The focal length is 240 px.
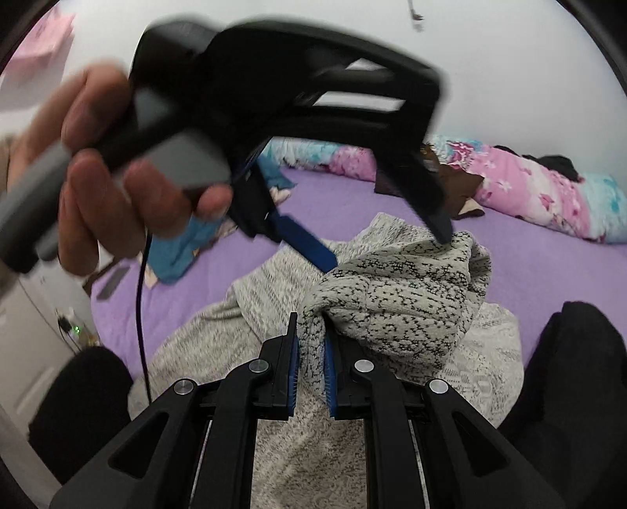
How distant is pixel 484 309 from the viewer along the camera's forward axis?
0.322 m

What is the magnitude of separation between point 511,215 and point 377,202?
0.541 m

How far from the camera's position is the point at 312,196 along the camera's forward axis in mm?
922

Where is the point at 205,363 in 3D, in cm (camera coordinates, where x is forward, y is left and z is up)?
(37.4, 18.0, -18.2)

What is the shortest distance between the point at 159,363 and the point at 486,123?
1497 mm

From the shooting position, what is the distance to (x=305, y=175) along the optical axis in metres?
1.141

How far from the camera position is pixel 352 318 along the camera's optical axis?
0.099 meters

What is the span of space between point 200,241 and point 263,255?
0.701ft

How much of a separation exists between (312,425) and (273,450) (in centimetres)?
6.7

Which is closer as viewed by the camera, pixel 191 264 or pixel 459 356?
pixel 459 356

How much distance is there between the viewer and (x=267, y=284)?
484 millimetres

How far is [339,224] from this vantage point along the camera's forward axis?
72.4cm

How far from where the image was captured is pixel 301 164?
1.158 meters

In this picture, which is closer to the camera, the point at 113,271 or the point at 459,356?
the point at 459,356

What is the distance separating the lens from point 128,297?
0.561m

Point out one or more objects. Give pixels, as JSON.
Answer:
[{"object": "floral pink-and-blue blanket", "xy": [528, 188]}, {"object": "sweater", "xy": [396, 297]}]

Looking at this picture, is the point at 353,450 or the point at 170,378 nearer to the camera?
the point at 353,450

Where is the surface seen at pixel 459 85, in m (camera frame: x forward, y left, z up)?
(0.749, -0.743, 0.849)
